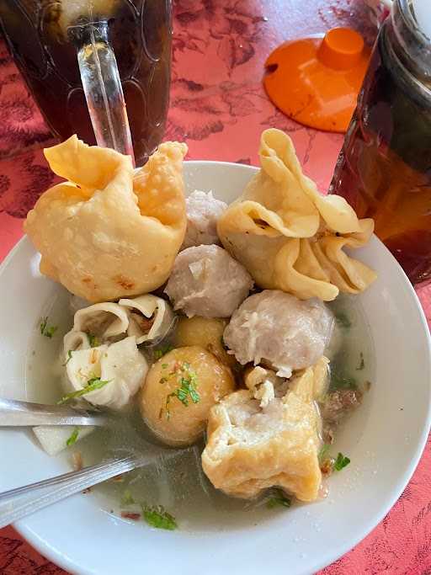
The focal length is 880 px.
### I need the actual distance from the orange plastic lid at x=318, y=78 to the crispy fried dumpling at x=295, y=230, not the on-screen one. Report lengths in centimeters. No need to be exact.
19 centimeters

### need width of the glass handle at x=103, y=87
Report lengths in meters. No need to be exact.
0.02 meters

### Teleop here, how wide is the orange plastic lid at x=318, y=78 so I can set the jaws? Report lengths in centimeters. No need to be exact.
7 centimeters

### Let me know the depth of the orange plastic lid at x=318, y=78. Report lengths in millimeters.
570 millimeters

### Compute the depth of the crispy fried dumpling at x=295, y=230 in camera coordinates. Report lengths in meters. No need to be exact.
0.41 meters

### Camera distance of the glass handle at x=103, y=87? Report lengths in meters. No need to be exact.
0.43 meters

